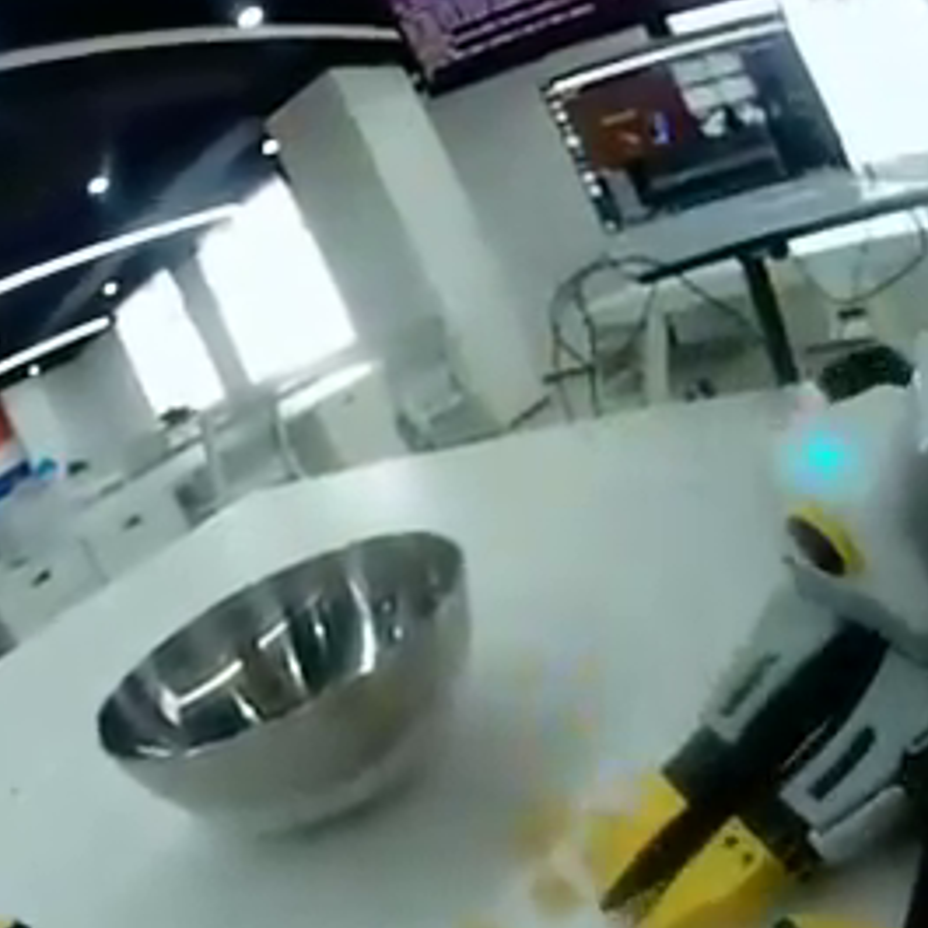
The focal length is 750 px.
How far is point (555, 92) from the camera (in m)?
0.78
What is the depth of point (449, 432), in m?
3.70
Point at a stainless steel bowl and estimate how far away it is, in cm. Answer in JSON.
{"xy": [253, 737], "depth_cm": 27.2}
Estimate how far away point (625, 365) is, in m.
2.48
